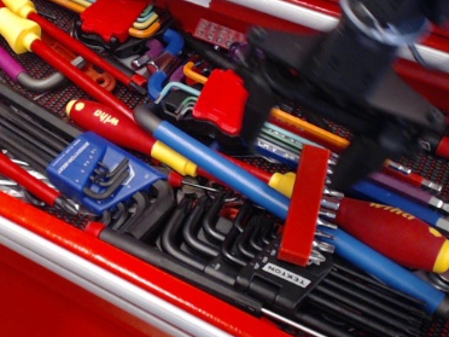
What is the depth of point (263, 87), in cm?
35.9
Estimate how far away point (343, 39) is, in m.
0.323
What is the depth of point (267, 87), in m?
0.359
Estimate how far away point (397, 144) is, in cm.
34.9
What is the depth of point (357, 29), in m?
0.307
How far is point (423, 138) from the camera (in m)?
0.353
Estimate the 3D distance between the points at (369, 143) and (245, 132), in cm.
6.4
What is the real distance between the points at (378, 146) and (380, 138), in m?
0.004
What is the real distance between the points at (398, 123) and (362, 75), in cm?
3.8
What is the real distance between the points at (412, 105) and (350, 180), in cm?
5.4
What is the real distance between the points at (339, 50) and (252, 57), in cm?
5.0
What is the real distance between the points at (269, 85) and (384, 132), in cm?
6.0
